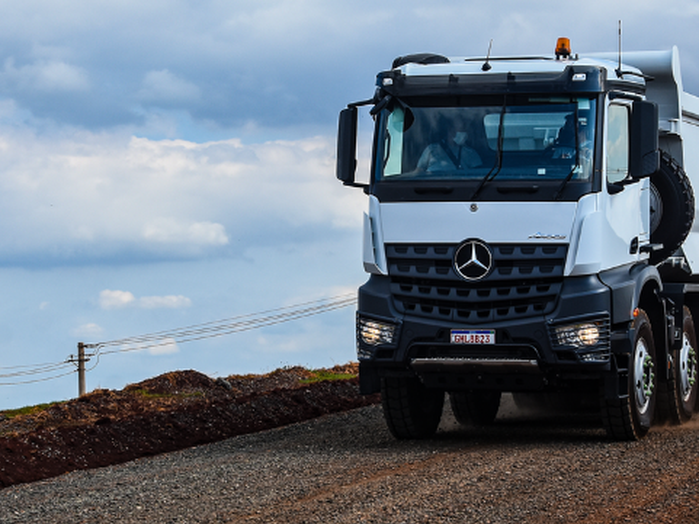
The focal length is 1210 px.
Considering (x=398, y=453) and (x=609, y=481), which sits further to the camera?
(x=398, y=453)

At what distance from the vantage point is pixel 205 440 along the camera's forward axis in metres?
14.8

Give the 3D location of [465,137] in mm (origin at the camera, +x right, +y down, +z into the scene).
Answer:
(1172, -1259, 12130)

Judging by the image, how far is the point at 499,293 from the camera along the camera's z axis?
39.4 feet

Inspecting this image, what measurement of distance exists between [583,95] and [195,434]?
648cm

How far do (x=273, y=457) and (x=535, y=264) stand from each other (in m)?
3.24

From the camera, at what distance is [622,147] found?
480 inches

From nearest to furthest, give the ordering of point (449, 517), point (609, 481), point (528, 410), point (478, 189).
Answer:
point (449, 517) → point (609, 481) → point (478, 189) → point (528, 410)

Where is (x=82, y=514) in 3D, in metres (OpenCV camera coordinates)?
(-1.99, 1.89, 9.18)

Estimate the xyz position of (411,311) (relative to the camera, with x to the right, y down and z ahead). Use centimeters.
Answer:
(64, 51, 1237)

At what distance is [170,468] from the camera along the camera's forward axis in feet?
39.4

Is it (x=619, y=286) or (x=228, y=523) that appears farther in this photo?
(x=619, y=286)

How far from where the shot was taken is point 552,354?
11.9 m

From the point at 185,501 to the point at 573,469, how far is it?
3.45 metres

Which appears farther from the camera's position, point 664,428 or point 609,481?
point 664,428

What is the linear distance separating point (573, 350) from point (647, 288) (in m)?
1.86

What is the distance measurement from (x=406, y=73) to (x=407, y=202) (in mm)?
1408

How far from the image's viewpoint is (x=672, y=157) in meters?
14.9

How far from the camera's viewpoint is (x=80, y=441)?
13892 millimetres

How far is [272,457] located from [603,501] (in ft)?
13.7

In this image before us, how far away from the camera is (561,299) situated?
11.8m

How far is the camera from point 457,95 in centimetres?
1222

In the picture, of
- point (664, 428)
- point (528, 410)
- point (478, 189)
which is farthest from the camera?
point (528, 410)
